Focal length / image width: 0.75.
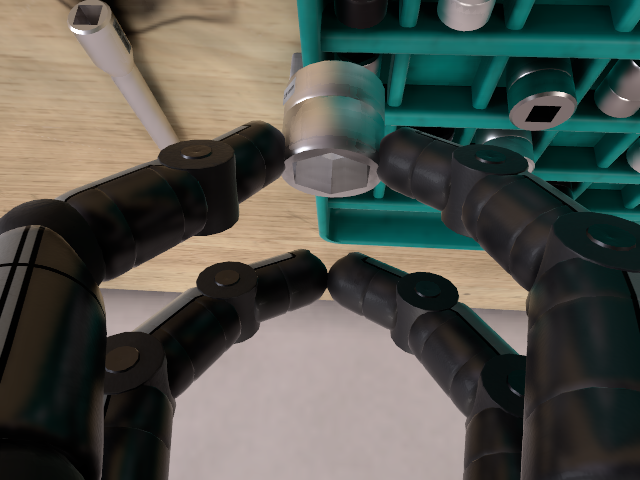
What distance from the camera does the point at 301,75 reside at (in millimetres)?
124

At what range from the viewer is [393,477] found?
1.744 ft

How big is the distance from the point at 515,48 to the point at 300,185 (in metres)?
0.094

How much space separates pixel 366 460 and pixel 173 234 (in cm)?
51.5

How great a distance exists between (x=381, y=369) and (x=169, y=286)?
0.903 ft

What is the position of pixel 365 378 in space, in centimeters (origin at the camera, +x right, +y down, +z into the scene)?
(5.4, 16.4, 57.2)

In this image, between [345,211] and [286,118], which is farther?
[345,211]

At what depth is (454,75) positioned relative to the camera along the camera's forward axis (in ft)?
0.662

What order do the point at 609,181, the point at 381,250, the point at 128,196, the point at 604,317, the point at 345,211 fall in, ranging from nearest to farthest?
the point at 604,317
the point at 128,196
the point at 609,181
the point at 345,211
the point at 381,250

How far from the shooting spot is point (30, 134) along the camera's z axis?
11.35 inches

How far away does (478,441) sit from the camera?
0.092 meters

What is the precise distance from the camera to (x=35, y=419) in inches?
1.88

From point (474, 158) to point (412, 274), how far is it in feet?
0.125

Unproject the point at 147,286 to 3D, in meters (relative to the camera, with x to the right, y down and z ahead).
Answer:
(-0.213, 0.057, 0.597)

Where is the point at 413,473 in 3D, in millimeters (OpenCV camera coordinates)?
(103, 257, 532)

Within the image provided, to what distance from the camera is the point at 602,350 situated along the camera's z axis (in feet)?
0.185

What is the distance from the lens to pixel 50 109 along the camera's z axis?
0.864 ft

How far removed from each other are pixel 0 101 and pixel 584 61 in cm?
28.2

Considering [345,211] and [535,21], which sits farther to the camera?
[345,211]

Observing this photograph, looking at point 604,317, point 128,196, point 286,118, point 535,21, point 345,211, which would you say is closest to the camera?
point 604,317

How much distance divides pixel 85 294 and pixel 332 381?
20.89 inches

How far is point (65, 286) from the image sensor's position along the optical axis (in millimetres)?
66

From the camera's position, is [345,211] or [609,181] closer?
[609,181]
